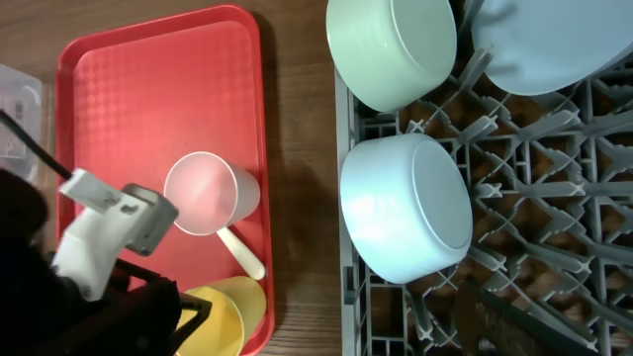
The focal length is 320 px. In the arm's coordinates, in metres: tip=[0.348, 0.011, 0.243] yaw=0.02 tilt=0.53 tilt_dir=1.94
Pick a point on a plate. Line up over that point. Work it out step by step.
Plate: pixel (554, 44)
Where the gripper would land: (351, 240)
Error right in the image ≈ 0.145 m
Error up in the image ≈ 0.139 m
Image right, in the arm's axes = (cos(yaw), sin(yaw)) = (cos(0.02), sin(0.02)) = (1.000, 0.020)
Image up, in the arm's axes = (-sin(yaw), cos(yaw)) = (-0.020, 1.000)
Move = error right · image right + error up · image up = 0.145 · (1.000, 0.020) + 0.139 · (-0.020, 1.000) = (0.142, 0.142) m
Goal = tip + move = (0.348, 0.011) + (0.142, 0.142) = (0.490, 0.153) m
Distance to move = √(0.142² + 0.142²) = 0.201 m
Already lined up (within 0.02 m)? 0.201 ≥ 0.02, so no
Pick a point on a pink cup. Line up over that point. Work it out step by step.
Pink cup: pixel (203, 193)
Where the gripper would land: (351, 240)
Error right in the image ≈ -0.159 m
Error up in the image ≈ 0.034 m
Image right, in the arm's axes = (cos(yaw), sin(yaw)) = (cos(0.02), sin(0.02)) = (1.000, 0.020)
Image up, in the arm's axes = (-sin(yaw), cos(yaw)) = (-0.020, 1.000)
Move = error right · image right + error up · image up = -0.159 · (1.000, 0.020) + 0.034 · (-0.020, 1.000) = (-0.160, 0.031) m
Goal = tip + move = (0.348, 0.011) + (-0.160, 0.031) = (0.188, 0.042) m
Distance to move = √((-0.160)² + 0.031²) = 0.163 m
Already lined up (within 0.02 m)? 0.163 ≥ 0.02, so no
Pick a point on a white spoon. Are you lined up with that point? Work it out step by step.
White spoon: pixel (242, 255)
Where the gripper would land: (351, 240)
Error right in the image ≈ -0.133 m
Error up in the image ≈ -0.035 m
Image right, in the arm's axes = (cos(yaw), sin(yaw)) = (cos(0.02), sin(0.02)) = (1.000, 0.020)
Image up, in the arm's axes = (-sin(yaw), cos(yaw)) = (-0.020, 1.000)
Move = error right · image right + error up · image up = -0.133 · (1.000, 0.020) + (-0.035) · (-0.020, 1.000) = (-0.132, -0.038) m
Goal = tip + move = (0.348, 0.011) + (-0.132, -0.038) = (0.216, -0.027) m
Distance to move = √((-0.132)² + (-0.038)²) = 0.137 m
Lined up (within 0.02 m)? 0.137 ≥ 0.02, so no
